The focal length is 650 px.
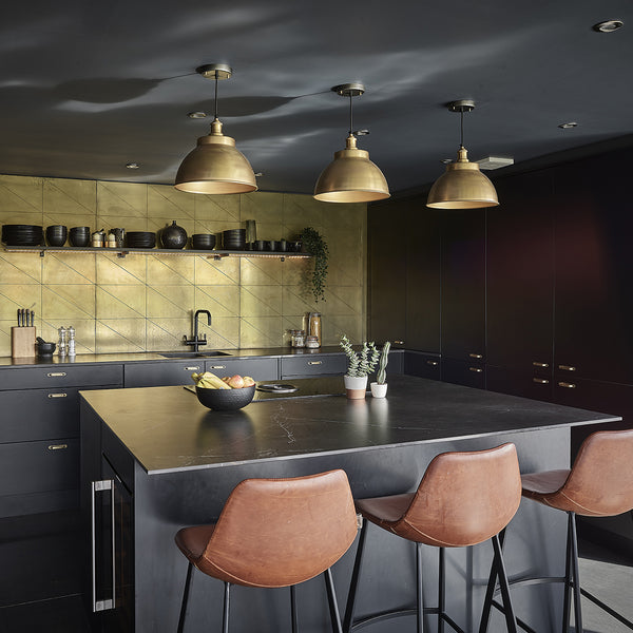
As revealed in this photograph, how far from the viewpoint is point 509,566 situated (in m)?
2.72

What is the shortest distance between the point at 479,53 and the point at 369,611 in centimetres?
221

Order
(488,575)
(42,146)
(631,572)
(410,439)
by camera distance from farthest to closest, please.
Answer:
1. (42,146)
2. (631,572)
3. (488,575)
4. (410,439)

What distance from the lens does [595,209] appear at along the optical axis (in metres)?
4.02

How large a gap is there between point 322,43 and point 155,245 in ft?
10.9

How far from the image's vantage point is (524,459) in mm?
2791

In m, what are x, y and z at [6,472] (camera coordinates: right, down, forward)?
(-2.07, 1.04, 4.37)

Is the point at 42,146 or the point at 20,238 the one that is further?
the point at 20,238

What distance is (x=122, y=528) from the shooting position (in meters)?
2.41

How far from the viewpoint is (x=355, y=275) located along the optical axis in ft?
21.0

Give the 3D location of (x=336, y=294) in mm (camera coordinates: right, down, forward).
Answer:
(188, -209, 6316)

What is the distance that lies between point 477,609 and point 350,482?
2.71 ft

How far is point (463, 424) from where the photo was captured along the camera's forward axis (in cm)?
256

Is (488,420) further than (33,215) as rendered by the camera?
No

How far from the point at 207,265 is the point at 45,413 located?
192 centimetres

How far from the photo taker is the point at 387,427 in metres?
2.51

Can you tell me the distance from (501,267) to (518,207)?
44 centimetres

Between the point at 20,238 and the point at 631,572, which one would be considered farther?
the point at 20,238

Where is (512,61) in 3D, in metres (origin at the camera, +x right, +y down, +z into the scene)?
(0.79, -1.03, 2.65)

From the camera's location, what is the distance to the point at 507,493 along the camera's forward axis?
6.95 ft

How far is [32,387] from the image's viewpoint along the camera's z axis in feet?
14.7

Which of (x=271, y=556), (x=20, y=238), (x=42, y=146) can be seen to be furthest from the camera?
(x=20, y=238)

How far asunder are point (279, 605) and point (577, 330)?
106 inches
